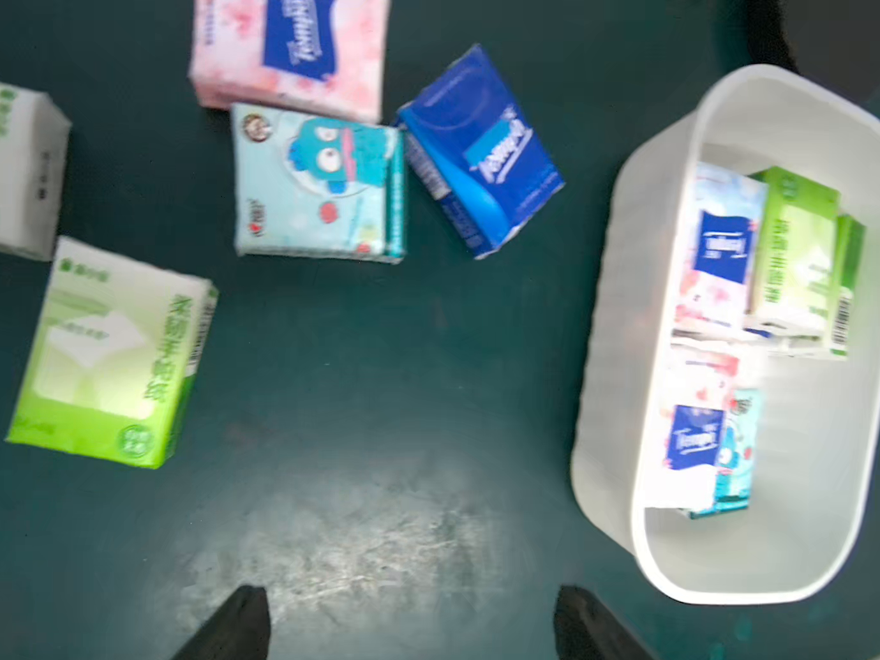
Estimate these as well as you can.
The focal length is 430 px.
(1) If the blue packet at pixel (478,157) and the pink packet at pixel (295,54) exchange spots in this image, where does the pink packet at pixel (295,54) sit relative to the blue packet at pixel (478,157), left or right?
Solution: right
(2) To crop the blue packet at pixel (478,157) out of the photo while keeping the green packet at pixel (124,320), which edge should you trim from: top or bottom?
Solution: top
(3) If this photo were rotated 180 degrees, which would then sit nearer the bottom edge, the green packet at pixel (124,320) or the blue packet at pixel (478,157)?
Solution: the blue packet
(4) A point further along the ray from the pink packet at pixel (295,54) past the blue packet at pixel (478,157) lies on which side of the blue packet at pixel (478,157), left or right?
Solution: right
